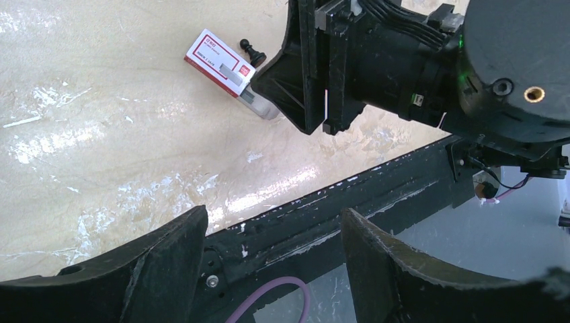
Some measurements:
Q: The surface at column 29, row 220 and the surface at column 370, row 123: which is further from the camera?
A: the surface at column 370, row 123
Q: The surface at column 294, row 209 and the surface at column 120, row 44: which is further from the camera?
A: the surface at column 294, row 209
Q: The surface at column 381, row 152 and the surface at column 28, row 173: which is further from the camera?
A: the surface at column 381, row 152
Q: What distance is the surface at column 66, row 251 from the camera at? Give it in mm.
A: 267 mm
Q: how far between the surface at column 381, row 152 and the surface at column 66, row 251
Give it in mm.
A: 396 mm
Q: Estimate the real-world distance between the surface at column 294, row 209 and the surface at column 120, row 44. Give it in mm.
A: 261 mm
